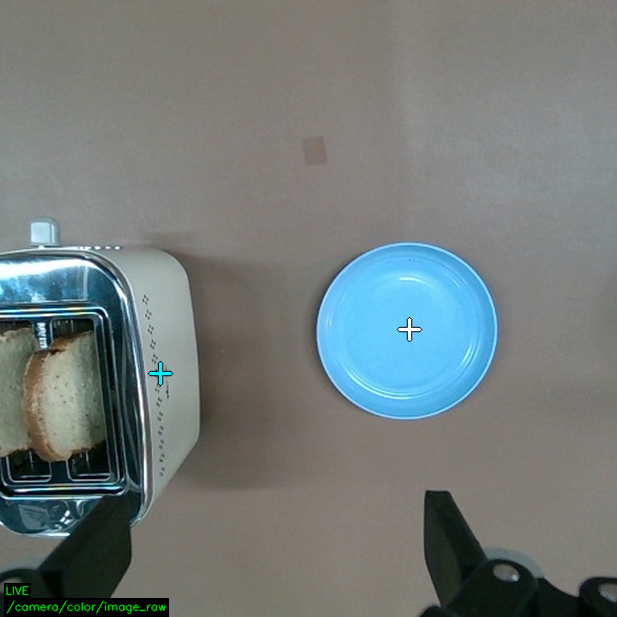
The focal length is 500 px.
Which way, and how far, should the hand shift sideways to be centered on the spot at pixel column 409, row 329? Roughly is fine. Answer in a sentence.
Measured sideways from the fingers, the position of the spot at pixel column 409, row 329 is 0.12 metres to the right.
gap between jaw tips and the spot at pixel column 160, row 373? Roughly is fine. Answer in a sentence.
Measured from the fingertips, the spot at pixel column 160, row 373 is 0.31 metres away.
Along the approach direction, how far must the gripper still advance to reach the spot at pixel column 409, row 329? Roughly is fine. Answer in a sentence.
To be level with the spot at pixel column 409, row 329, the gripper must still advance 0.40 metres.
